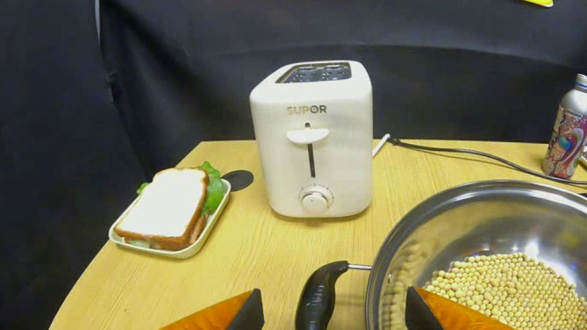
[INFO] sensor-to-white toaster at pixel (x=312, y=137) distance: 23 cm.
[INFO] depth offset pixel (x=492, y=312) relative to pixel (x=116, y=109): -38 cm.
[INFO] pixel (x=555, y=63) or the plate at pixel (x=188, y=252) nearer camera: The plate at pixel (x=188, y=252).
